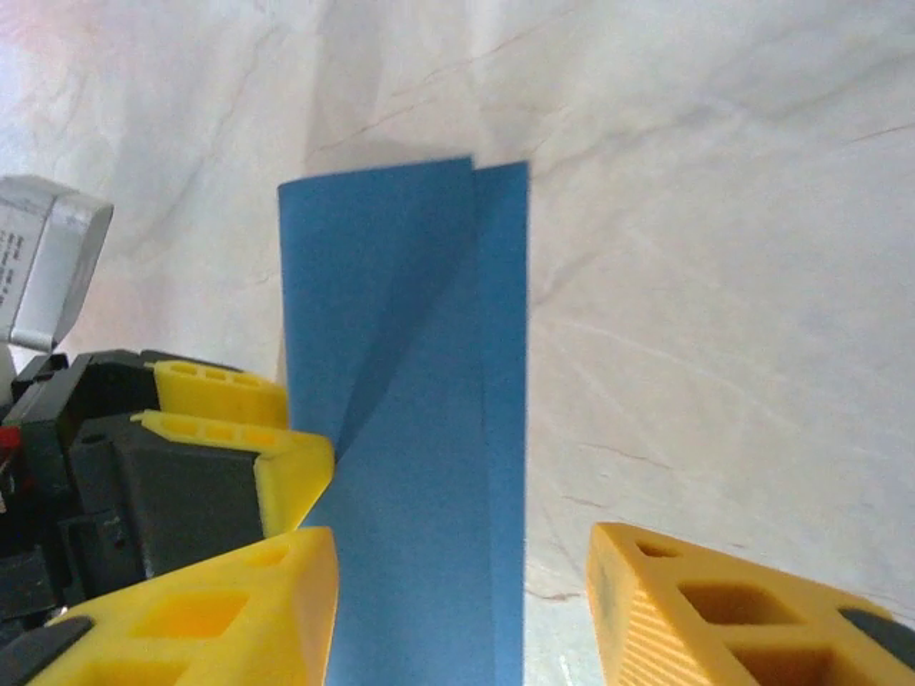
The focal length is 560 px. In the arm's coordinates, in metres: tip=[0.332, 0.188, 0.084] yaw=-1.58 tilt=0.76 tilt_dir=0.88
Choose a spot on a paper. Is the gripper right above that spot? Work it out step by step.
Paper: pixel (405, 257)
Spot straight below the gripper: (620, 470)
Offset right in the picture ≈ -0.070 m
Offset up in the picture ≈ 0.063 m
Picture right, in the arm's axes = (cos(yaw), sin(yaw)) = (cos(-1.58), sin(-1.58)) = (-0.009, -1.000)
Picture up, in the arm's axes = (-sin(yaw), cos(yaw)) = (1.000, -0.009)
Move = offset right × picture right + offset up × picture up = -0.070 × (-0.009, -1.000) + 0.063 × (1.000, -0.009) = (0.064, 0.069) m
New position = tip + move = (0.332, 0.188) + (0.064, 0.069) = (0.396, 0.257) m
Distance to move = √(0.064² + 0.069²) = 0.094 m
Lined up (within 0.02 m)? 0.094 ≥ 0.02, so no
